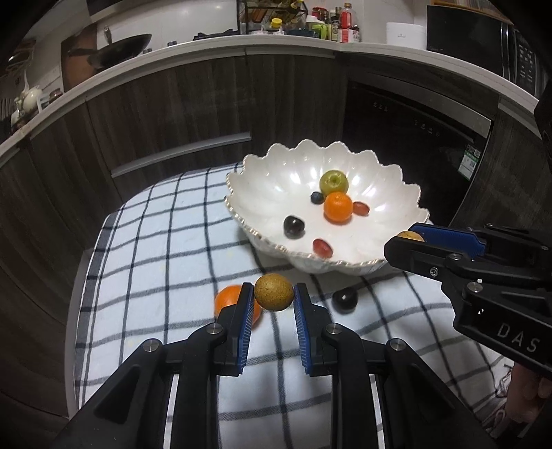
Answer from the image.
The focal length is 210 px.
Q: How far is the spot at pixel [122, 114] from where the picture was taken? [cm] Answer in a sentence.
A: That's 50.9 cm.
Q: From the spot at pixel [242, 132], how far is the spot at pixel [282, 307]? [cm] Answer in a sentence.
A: I'd say 77.1 cm.
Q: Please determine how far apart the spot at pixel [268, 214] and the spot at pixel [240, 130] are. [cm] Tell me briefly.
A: approx 56.5 cm
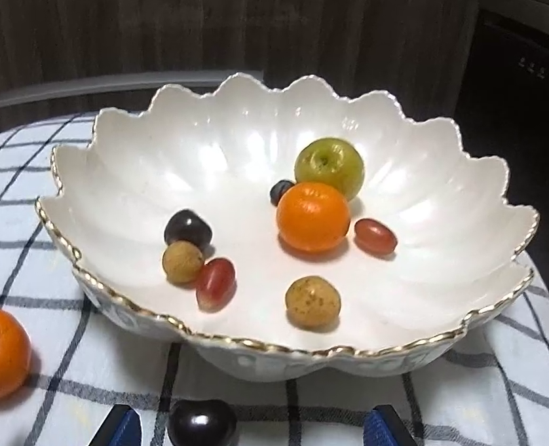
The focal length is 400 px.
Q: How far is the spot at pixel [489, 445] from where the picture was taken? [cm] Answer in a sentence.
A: That's 15.1 cm.
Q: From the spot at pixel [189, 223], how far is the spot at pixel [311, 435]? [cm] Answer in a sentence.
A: I'd say 13.3 cm.
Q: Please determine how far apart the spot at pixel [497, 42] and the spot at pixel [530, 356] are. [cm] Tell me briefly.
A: approx 63.7 cm
